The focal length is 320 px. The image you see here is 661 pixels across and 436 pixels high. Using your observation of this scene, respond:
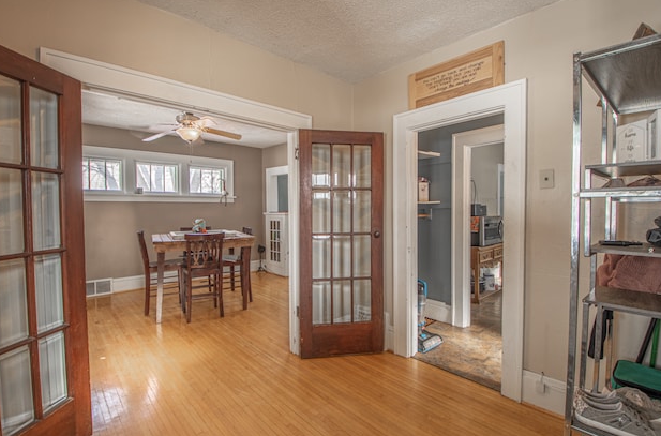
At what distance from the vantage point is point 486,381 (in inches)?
93.3

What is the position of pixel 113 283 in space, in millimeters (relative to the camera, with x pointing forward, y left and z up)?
(4919, 3390, -1019)

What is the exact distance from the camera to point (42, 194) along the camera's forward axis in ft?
5.17

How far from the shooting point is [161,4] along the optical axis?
6.43 ft

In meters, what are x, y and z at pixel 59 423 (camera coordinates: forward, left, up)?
(1.59, 1.37, -1.04)

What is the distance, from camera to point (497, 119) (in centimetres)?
330

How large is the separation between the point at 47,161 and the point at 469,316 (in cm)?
388

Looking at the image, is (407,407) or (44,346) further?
(407,407)

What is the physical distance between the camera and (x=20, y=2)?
1.54 meters

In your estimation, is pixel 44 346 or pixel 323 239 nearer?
pixel 44 346

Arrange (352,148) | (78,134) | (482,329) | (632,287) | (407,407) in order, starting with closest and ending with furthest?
(632,287), (78,134), (407,407), (352,148), (482,329)

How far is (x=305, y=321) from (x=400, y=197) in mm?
1358

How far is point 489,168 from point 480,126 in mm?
1911

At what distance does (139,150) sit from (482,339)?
5.56m

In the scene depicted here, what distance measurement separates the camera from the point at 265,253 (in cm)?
658

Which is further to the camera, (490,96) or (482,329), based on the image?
(482,329)

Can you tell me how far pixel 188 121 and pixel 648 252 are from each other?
3.76 m

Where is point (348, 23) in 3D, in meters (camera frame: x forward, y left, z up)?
(2.16, -0.12, 1.32)

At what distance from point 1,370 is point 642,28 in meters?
3.18

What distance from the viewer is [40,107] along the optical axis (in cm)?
155

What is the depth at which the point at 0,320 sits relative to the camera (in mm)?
1379

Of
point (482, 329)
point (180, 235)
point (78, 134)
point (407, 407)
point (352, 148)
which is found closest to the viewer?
point (78, 134)

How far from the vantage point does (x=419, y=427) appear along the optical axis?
1.86 meters
